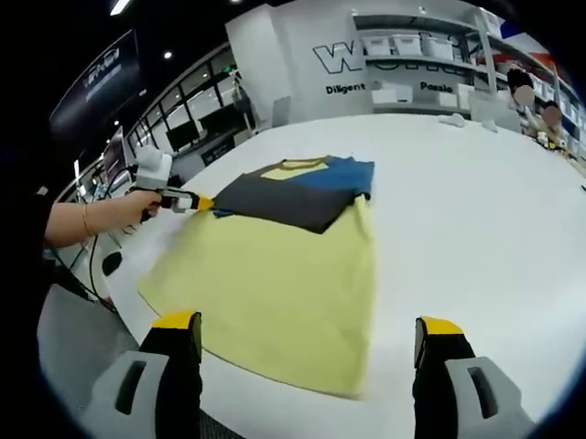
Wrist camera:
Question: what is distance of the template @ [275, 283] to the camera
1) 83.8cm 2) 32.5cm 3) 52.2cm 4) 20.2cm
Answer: 4) 20.2cm

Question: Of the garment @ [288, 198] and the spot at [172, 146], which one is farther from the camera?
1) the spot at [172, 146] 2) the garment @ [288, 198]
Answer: 1) the spot at [172, 146]

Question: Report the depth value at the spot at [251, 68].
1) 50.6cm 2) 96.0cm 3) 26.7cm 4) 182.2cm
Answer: 4) 182.2cm

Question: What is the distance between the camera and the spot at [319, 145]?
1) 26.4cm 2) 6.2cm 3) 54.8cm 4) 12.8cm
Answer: 3) 54.8cm

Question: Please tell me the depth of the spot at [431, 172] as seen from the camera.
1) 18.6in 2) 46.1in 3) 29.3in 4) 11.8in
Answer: 4) 11.8in

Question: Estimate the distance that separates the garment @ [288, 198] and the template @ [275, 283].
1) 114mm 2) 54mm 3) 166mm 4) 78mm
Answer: 3) 166mm

